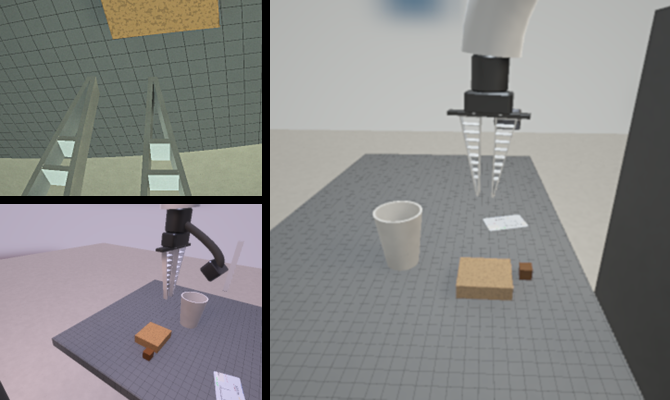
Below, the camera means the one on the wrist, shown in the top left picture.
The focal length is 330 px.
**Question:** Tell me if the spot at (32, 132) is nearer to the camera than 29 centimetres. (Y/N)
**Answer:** N

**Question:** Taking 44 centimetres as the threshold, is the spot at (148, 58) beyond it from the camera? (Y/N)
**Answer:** N

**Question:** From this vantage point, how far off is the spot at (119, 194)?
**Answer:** 212.2 centimetres or so.

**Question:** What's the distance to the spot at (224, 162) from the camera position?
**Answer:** I'd say 172.9 centimetres.

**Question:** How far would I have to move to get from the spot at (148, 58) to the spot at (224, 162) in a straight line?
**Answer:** Around 156.8 centimetres, point to point.

